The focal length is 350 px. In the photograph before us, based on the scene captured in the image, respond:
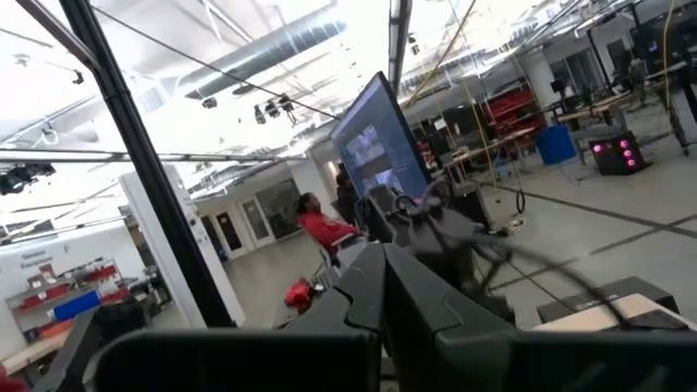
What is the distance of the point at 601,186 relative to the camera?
158.48 inches

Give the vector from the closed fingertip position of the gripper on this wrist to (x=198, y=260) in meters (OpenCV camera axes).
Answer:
(-0.283, 0.097, 0.533)

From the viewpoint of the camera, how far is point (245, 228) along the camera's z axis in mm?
5298

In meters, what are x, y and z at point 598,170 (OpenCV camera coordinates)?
(3.280, -0.352, 4.612)

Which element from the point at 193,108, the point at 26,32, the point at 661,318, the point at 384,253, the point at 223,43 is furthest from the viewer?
the point at 193,108

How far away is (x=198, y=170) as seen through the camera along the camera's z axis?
5.235m

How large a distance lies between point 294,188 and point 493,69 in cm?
338.7

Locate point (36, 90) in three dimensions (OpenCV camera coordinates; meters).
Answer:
(-2.704, -0.921, 3.043)

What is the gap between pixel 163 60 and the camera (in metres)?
3.351

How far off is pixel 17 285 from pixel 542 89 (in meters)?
7.529

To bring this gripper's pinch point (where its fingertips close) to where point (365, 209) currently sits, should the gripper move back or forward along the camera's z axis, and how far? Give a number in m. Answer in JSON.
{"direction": "forward", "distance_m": 0.535}

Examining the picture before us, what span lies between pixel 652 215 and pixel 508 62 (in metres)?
3.139

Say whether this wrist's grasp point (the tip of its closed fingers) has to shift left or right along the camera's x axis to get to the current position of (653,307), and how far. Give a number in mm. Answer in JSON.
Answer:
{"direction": "right", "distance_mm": 555}

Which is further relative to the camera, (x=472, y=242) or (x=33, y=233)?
(x=33, y=233)

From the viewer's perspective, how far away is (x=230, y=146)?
5062 millimetres

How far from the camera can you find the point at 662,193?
126.34 inches

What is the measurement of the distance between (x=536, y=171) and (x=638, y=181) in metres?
1.954

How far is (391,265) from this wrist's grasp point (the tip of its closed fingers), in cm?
2.1

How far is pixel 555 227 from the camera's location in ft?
11.443

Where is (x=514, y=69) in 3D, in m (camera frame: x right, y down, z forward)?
(2.448, -1.889, 5.192)

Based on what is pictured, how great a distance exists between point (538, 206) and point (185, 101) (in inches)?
164.88

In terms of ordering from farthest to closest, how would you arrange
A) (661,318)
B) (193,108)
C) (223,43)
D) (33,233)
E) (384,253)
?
(33,233) → (193,108) → (223,43) → (661,318) → (384,253)

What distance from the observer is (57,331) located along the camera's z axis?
10.370 feet

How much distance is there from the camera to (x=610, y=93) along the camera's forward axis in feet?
14.720

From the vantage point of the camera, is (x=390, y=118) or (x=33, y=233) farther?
(x=33, y=233)

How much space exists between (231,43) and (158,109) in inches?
38.58

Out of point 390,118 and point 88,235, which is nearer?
point 390,118
